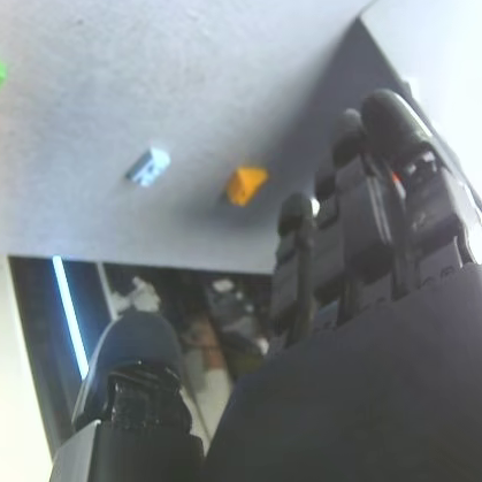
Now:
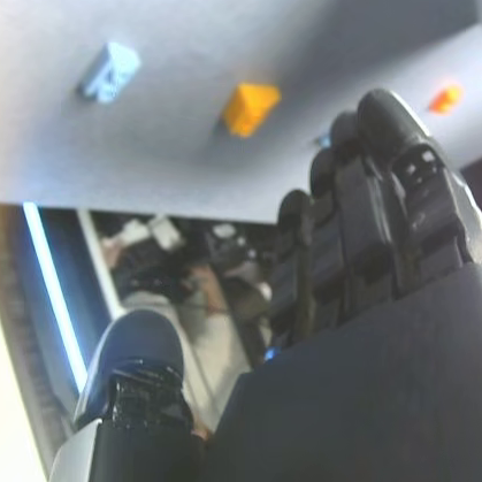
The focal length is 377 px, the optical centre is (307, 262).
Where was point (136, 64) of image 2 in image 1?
[167, 162]
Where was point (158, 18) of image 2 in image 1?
[184, 133]
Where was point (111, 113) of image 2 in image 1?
[145, 191]
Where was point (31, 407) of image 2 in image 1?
[53, 438]
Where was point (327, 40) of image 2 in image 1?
[299, 139]
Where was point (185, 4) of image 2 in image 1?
[202, 124]
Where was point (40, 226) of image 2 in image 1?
[67, 280]
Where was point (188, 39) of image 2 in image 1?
[202, 144]
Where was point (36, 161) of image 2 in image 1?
[87, 226]
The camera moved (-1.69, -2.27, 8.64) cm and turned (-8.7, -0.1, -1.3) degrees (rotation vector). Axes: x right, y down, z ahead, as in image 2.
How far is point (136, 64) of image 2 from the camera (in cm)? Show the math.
In image 1: (167, 162)
Lens distortion: small
Corrected for the turn = (167, 162) rotated by (8.7, 0.1, 1.3) degrees = (163, 94)
Disparity in y = 94 - 64 = 30 px
Pixels from centre = 94 - 262 = -168 px
Depth = (focal length * move down - pixels from centre * move ahead) / disparity = (377 * (-2.27) - (-168) * 8.64) / 30 = (-855.79 - (-1451.52)) / 30 = 595.73 / 30 = 19.9 cm
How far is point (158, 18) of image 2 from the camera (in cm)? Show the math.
In image 1: (184, 133)
Lens distortion: small
Corrected for the turn = (184, 133) rotated by (8.7, 0.1, 1.3) degrees = (180, 62)
Disparity in y = 62 - 18 = 44 px
Pixels from centre = 62 - 262 = -200 px
Depth = (focal length * move down - pixels from centre * move ahead) / disparity = (377 * (-2.27) - (-200) * 8.64) / 44 = (-855.79 - (-1728)) / 44 = 872.21 / 44 = 19.8 cm
